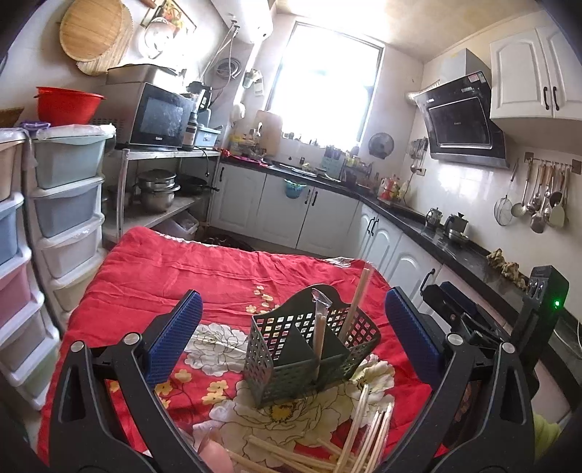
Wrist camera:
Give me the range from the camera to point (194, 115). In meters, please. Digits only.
1.153
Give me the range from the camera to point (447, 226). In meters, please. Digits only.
1.170
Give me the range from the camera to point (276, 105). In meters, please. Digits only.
2.237
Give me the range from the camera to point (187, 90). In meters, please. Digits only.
1.065
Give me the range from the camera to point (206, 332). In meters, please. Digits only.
0.333
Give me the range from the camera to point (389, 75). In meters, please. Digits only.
2.000
